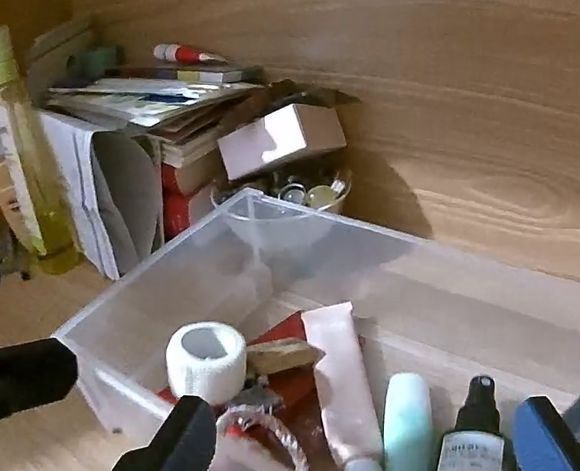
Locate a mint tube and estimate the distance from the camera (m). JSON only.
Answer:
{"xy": [409, 420], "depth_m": 0.225}

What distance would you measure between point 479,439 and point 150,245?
0.960 ft

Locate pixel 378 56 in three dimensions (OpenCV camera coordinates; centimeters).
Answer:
(6.3, -13.7, 34.1)

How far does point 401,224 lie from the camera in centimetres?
39.6

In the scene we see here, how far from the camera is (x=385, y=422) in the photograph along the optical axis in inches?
9.15

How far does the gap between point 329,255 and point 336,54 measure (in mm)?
167

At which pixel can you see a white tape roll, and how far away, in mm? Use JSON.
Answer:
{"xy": [206, 360], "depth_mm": 212}

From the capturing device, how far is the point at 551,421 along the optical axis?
0.086m

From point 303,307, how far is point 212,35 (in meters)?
0.261

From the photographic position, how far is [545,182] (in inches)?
12.33

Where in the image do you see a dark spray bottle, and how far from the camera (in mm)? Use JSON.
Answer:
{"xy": [467, 466], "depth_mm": 170}

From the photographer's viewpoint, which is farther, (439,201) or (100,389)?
(439,201)

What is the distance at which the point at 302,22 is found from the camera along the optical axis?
14.17 inches

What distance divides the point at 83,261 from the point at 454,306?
32.5cm

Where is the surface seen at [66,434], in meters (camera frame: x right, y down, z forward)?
(-0.143, 0.117, 0.254)

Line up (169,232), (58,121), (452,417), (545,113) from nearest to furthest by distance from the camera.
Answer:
(452,417), (545,113), (58,121), (169,232)

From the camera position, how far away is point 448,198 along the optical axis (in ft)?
1.196

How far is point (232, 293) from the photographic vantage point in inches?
12.58

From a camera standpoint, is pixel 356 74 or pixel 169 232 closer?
pixel 356 74

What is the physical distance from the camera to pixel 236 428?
0.700 feet

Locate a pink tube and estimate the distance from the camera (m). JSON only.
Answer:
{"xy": [344, 381], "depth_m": 0.251}
